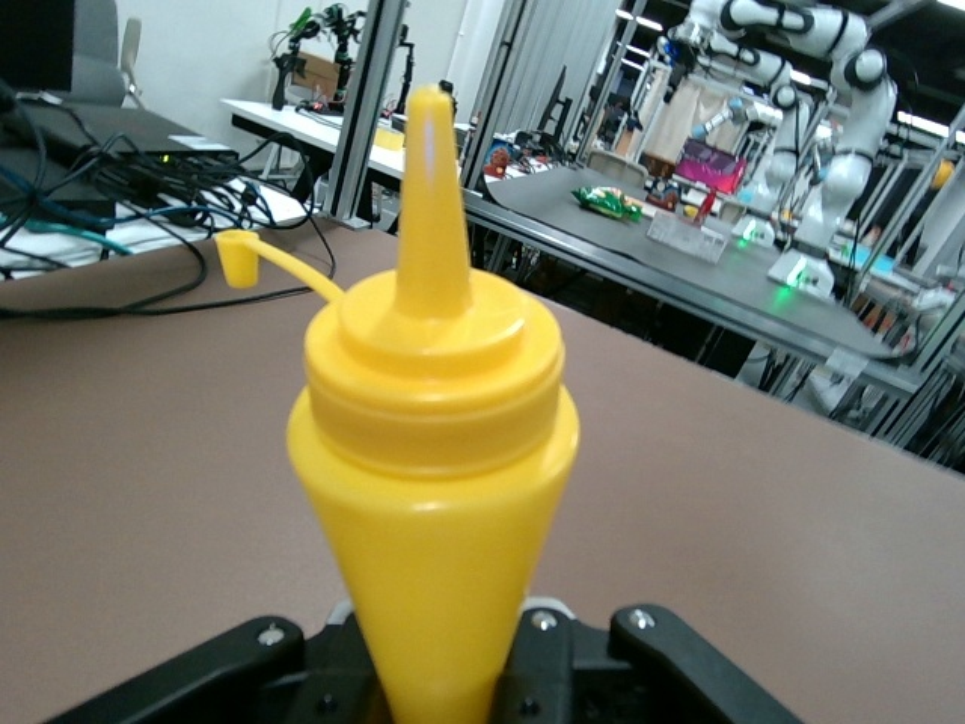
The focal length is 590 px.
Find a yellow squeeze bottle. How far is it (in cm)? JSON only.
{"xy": [433, 429], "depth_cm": 6.6}
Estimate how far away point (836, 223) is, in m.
1.82
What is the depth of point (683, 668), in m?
0.10
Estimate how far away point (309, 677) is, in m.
0.09
